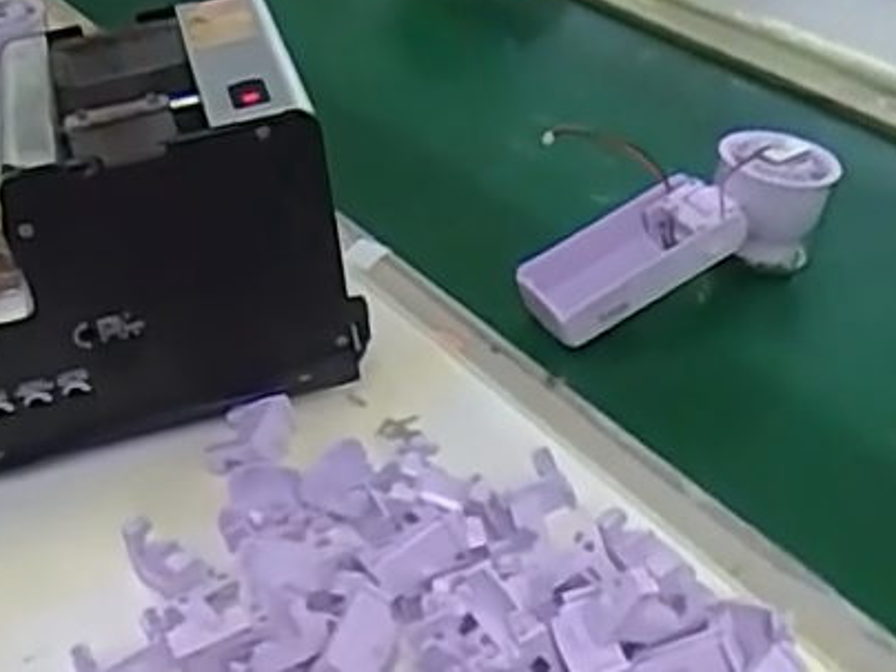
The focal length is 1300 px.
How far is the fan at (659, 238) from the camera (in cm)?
64.0
